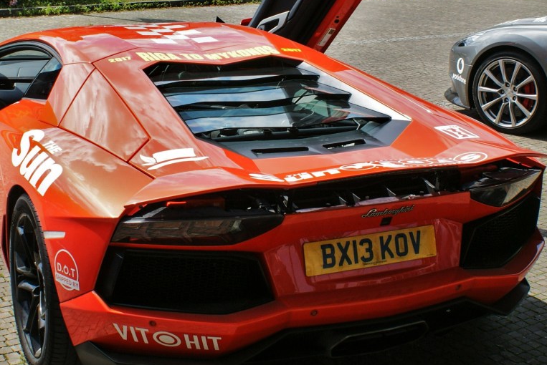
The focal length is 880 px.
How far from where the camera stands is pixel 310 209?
9.99 feet

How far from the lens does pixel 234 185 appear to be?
2977 millimetres

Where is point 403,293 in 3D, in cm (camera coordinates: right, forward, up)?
(47, 321, -40)

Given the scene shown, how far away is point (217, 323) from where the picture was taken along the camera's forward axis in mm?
3015

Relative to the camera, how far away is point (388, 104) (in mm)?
4045

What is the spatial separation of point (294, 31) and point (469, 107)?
2.27 m

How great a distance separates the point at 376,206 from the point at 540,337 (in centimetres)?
147

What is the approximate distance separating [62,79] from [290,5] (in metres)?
3.22

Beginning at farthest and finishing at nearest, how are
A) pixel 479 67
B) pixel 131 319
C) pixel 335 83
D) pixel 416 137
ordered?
pixel 479 67, pixel 335 83, pixel 416 137, pixel 131 319

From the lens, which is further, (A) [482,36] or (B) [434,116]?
(A) [482,36]

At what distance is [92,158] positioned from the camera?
11.1 ft

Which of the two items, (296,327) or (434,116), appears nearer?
(296,327)

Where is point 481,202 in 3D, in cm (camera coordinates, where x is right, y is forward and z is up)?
(80, 340, -7)

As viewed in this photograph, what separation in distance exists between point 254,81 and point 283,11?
9.35 feet

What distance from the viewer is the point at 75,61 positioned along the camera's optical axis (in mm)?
3986

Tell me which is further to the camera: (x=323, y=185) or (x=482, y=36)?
(x=482, y=36)

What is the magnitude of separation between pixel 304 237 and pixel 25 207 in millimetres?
1285

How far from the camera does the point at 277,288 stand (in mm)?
3075

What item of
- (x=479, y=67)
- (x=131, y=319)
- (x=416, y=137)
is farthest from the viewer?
(x=479, y=67)

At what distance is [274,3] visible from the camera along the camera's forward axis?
6.97 metres

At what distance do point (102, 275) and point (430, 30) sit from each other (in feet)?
38.8

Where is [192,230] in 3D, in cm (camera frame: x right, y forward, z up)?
(-27, 296, -16)

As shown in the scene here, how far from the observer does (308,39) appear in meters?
6.63
